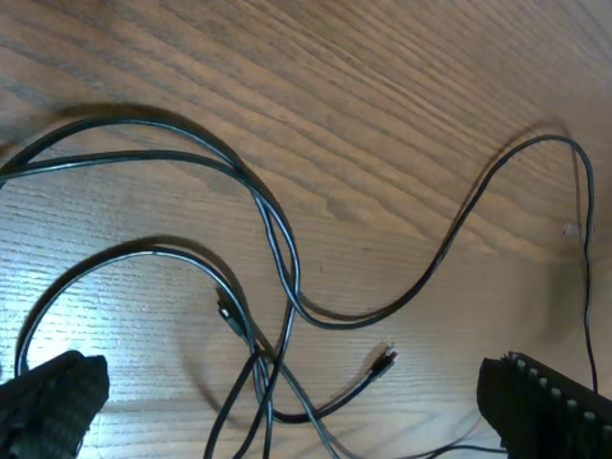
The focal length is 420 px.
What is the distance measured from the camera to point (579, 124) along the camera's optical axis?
386 millimetres

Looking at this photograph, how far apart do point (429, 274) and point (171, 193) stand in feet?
0.733

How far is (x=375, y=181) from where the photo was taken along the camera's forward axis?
28.2cm

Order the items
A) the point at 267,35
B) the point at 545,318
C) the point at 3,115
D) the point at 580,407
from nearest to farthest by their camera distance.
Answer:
the point at 580,407
the point at 3,115
the point at 267,35
the point at 545,318

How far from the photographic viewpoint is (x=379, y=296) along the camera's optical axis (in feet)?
1.064

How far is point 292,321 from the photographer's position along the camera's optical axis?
11.23 inches

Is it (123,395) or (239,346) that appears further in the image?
(239,346)

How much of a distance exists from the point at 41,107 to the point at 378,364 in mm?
301

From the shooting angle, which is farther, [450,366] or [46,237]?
[450,366]

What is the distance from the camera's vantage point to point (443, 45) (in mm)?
271

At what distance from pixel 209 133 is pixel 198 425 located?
193mm

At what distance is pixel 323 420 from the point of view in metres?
0.343

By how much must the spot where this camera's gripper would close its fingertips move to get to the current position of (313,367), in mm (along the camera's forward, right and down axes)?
(219, 8, 71)

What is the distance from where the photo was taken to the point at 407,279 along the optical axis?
0.335 m

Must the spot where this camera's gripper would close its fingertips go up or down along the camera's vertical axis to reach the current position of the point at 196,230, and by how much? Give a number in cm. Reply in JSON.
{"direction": "up", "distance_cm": 3.3}

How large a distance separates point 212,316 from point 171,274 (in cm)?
4.1

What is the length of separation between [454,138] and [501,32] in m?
0.079

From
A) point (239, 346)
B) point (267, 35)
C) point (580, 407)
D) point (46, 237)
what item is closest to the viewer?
point (580, 407)

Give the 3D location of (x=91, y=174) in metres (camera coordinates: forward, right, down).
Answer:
(0.189, -0.100, -0.026)

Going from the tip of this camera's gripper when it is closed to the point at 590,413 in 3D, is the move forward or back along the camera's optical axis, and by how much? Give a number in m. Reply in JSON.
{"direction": "back", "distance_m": 0.027}

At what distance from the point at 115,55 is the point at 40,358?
154mm

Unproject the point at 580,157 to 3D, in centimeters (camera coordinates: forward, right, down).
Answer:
(40.8, 26.9, -7.0)

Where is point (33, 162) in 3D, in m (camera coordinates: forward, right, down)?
(0.176, -0.119, -0.029)

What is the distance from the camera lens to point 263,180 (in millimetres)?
237

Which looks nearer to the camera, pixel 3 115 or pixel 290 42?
pixel 3 115

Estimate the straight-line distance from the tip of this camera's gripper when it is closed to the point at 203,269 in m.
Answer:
0.149

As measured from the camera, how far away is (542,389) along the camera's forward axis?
0.263ft
